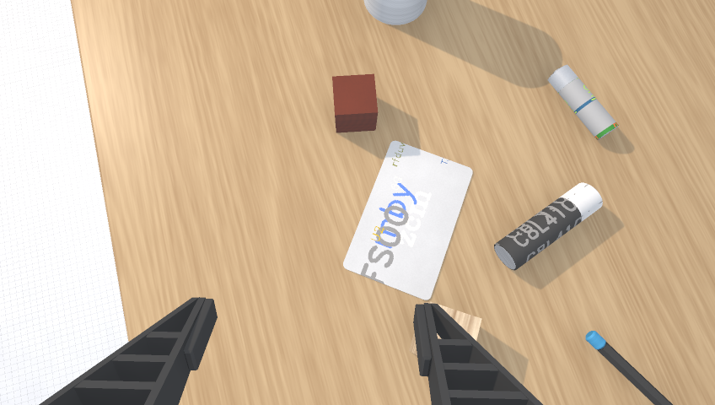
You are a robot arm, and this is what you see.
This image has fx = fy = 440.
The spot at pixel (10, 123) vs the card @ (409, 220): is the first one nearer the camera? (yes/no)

no

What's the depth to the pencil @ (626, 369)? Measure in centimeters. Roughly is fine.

roughly 23 centimeters

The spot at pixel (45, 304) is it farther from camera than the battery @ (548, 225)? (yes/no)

yes

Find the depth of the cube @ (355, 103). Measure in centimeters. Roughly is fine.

roughly 25 centimeters

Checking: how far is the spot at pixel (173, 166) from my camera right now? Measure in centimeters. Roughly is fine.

roughly 27 centimeters

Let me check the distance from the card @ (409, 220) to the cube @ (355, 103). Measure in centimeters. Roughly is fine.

roughly 8 centimeters

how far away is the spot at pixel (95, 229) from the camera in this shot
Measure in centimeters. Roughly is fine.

roughly 94 centimeters

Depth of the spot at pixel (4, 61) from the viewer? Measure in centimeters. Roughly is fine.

roughly 105 centimeters

